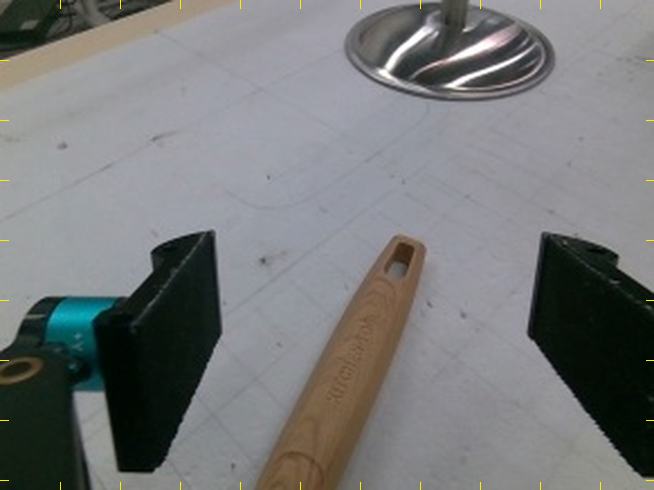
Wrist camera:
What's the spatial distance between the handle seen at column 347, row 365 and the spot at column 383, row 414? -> That's roughly 2.5 cm.
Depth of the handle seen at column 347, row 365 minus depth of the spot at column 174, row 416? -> Depth difference is 8.4 cm.
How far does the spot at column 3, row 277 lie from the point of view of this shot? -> The depth is 21.7 cm.
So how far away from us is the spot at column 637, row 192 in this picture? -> Somewhere near 24.8 cm.
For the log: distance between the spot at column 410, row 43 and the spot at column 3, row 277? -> Around 28.5 cm, point to point.
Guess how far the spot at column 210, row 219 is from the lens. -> Depth: 24.0 cm.
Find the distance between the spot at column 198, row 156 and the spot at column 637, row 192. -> They're about 23.4 cm apart.
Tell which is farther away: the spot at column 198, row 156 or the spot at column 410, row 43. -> Probably the spot at column 410, row 43.
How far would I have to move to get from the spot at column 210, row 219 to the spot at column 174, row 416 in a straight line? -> It's about 16.7 cm.
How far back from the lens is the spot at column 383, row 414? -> I'd estimate 17.2 cm.
